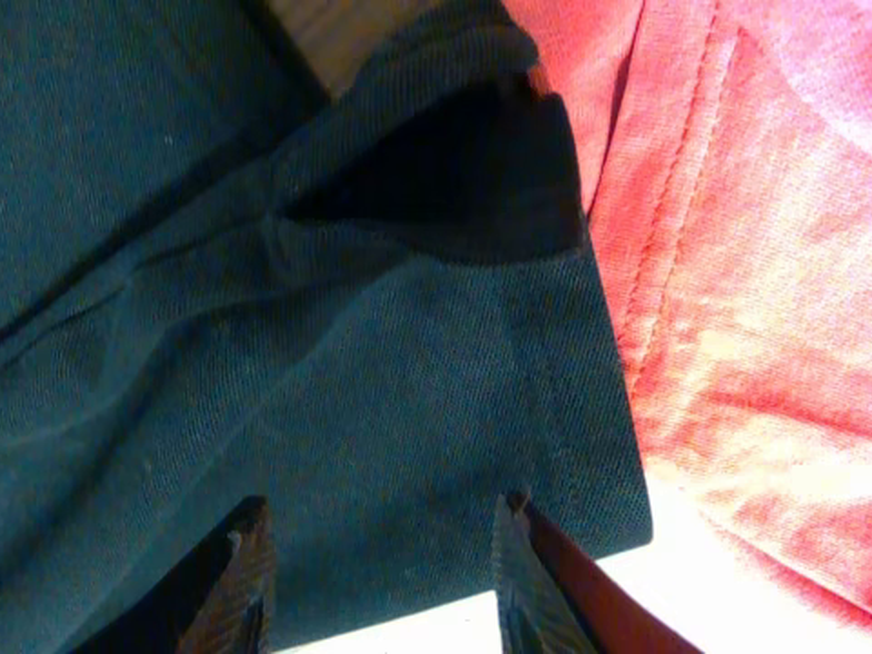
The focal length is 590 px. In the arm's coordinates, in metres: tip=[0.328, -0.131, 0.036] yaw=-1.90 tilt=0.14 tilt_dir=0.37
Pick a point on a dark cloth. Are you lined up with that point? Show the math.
Dark cloth: at (326, 347)
Spot straight below the gripper: (397, 414)
Error right in the image ≈ -0.016 m
Error up in the image ≈ 0.017 m
Image right, in the arm's axes = (cos(yaw), sin(yaw)) = (cos(-1.90), sin(-1.90)) = (-0.323, -0.946)
Image up, in the arm's axes = (-sin(yaw), cos(yaw)) = (0.946, -0.323)
Move = error right × image right + error up × image up = -0.016 × (-0.323, -0.946) + 0.017 × (0.946, -0.323) = (0.021, 0.010) m
Goal = tip + move = (0.328, -0.131) + (0.021, 0.010) = (0.349, -0.121) m
Length of the move = √(0.021² + 0.010²) = 0.023 m
Lined up (within 0.02 m)? 0.023 ≥ 0.02, so no
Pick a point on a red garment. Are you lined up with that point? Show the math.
Red garment: at (771, 109)
Spot straight below the gripper: (397, 414)
Error right in the image ≈ 0.067 m
Error up in the image ≈ 0.067 m
Image right, in the arm's axes = (cos(yaw), sin(yaw)) = (cos(-1.90), sin(-1.90)) = (-0.323, -0.946)
Image up, in the arm's axes = (-sin(yaw), cos(yaw)) = (0.946, -0.323)
Move = error right × image right + error up × image up = 0.067 × (-0.323, -0.946) + 0.067 × (0.946, -0.323) = (0.042, -0.085) m
Goal = tip + move = (0.328, -0.131) + (0.042, -0.085) = (0.370, -0.216) m
Length of the move = √(0.042² + (-0.085)²) = 0.095 m
Lined up (within 0.02 m)? 0.095 ≥ 0.02, so no
